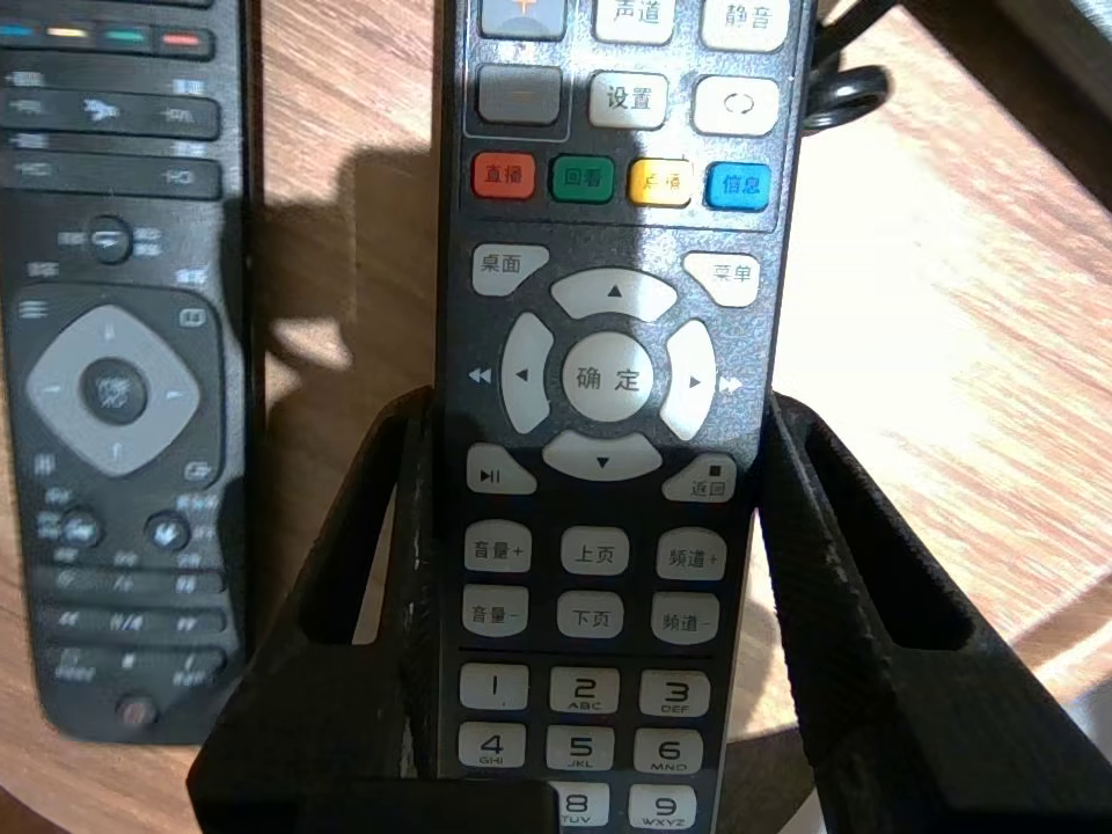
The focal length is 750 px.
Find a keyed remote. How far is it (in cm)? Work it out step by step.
Location: (115, 77)
Opposite edges: (5, 373), (248, 367)
Apparent span = sqrt((248 - 5)**2 + (373 - 367)**2) = 243 px
Physical span ~ 4.5 cm
Distance from the camera = focal length * physical span / apparent span = 750 * 4.5 / 243 = 13.9 cm
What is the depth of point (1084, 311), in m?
0.153
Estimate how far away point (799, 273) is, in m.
0.153
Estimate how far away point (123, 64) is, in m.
0.131
